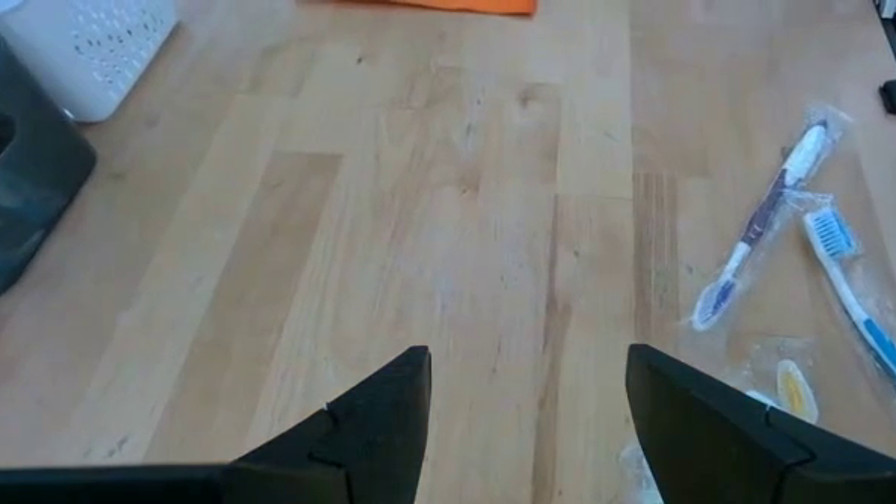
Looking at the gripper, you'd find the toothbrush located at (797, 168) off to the right in this shot.
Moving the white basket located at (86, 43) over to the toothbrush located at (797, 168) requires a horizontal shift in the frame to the right.
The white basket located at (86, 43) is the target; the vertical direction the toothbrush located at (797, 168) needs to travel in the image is up.
